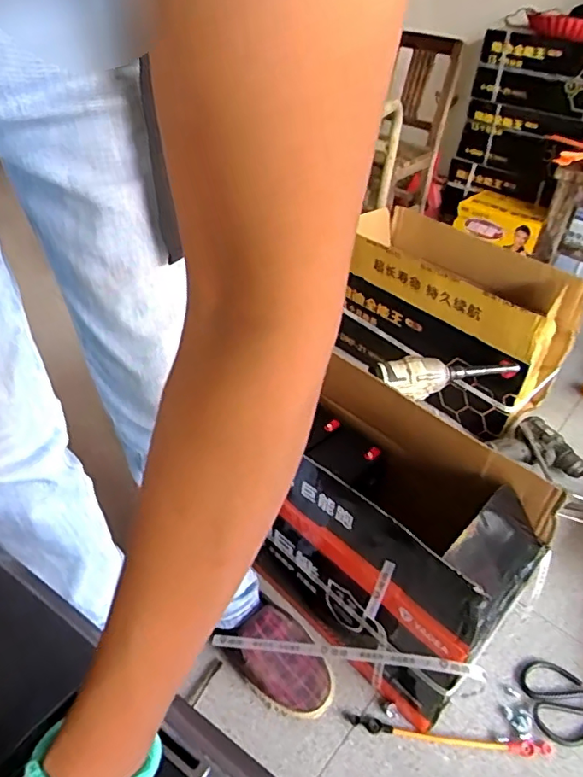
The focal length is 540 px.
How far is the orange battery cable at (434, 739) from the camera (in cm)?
64.5
